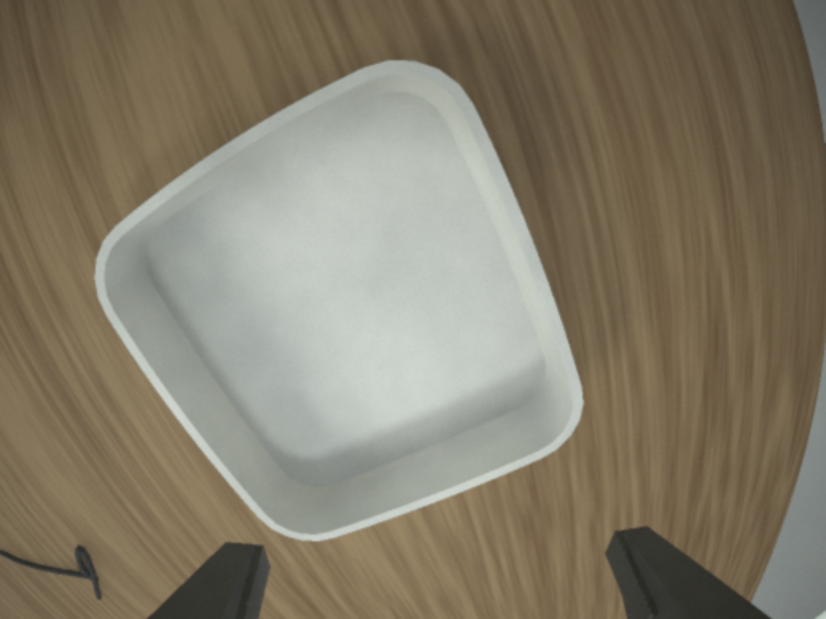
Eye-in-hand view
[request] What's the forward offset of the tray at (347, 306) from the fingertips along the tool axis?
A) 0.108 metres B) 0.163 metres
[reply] A
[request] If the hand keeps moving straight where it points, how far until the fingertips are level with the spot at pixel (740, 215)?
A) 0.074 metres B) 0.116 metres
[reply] B
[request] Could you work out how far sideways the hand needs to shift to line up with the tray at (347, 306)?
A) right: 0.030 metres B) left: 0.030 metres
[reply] B
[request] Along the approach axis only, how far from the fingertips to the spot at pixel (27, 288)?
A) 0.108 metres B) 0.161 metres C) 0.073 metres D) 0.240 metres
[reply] A
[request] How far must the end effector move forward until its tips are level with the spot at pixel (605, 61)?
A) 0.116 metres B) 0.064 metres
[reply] A
